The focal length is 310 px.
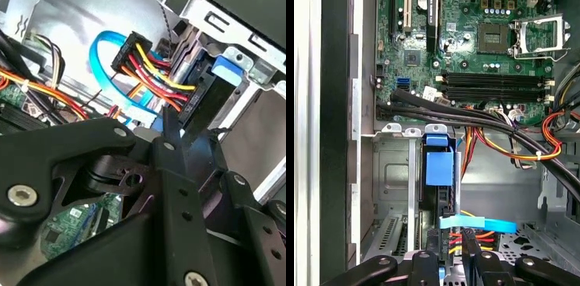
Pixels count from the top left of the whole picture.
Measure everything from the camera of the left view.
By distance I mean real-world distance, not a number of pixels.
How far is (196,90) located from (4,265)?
14.1cm

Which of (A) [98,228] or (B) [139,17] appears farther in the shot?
(A) [98,228]

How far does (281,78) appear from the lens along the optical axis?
168 millimetres

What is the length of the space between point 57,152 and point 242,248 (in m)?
0.061

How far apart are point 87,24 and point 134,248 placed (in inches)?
11.25

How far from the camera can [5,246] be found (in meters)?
0.068

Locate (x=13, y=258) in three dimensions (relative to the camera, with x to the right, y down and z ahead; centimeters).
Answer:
(-2.8, 2.5, 6.7)

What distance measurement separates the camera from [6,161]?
3.00 inches

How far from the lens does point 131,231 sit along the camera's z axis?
3.10 inches

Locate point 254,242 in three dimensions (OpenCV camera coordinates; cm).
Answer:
(3.2, 2.8, 8.5)

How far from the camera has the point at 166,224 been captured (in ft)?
0.249

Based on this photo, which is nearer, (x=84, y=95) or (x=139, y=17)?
(x=139, y=17)

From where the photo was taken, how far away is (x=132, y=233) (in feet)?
0.257

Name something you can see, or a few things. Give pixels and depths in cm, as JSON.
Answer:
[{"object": "disk", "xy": [224, 73], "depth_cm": 16.5}, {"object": "red-yellow power leads", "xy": [147, 66], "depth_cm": 17.1}]

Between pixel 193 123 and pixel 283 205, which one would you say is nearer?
pixel 283 205

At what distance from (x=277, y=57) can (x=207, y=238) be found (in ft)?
0.369

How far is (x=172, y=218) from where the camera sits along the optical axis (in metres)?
0.078

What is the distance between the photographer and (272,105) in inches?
10.54
